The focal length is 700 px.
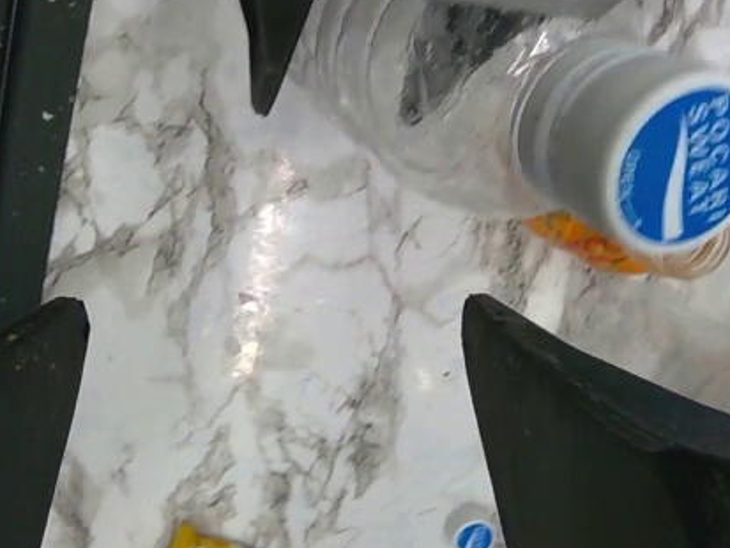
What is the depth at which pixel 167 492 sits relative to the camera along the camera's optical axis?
417mm

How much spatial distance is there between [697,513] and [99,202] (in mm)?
339

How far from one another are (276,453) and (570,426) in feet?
1.16

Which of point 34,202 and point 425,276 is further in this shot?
point 425,276

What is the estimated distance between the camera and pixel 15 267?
0.36 meters

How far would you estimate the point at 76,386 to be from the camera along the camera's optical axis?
0.14 m

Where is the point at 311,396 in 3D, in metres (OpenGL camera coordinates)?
(-0.032, -0.073, -0.420)

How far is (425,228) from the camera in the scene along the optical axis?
0.40m

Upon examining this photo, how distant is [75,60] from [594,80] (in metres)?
0.30

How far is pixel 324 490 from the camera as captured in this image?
443 mm

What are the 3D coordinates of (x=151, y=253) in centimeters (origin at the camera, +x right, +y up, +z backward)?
(-11.6, 1.1, -36.9)

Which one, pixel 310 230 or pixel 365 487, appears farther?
pixel 365 487

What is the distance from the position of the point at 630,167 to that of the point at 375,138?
0.223ft

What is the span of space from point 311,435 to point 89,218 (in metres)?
0.18

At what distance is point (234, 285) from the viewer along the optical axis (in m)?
0.39

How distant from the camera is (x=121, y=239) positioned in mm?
363

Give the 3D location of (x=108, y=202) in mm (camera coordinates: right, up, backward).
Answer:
(-136, 38, -355)

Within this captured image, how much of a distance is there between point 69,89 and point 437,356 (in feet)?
0.85

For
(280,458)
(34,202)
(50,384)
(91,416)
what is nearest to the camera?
(50,384)

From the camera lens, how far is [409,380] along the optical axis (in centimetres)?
43.2

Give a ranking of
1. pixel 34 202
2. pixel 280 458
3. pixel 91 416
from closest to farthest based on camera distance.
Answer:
pixel 34 202 < pixel 91 416 < pixel 280 458

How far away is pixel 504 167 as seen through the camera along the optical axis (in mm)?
129

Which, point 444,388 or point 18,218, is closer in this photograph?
point 18,218
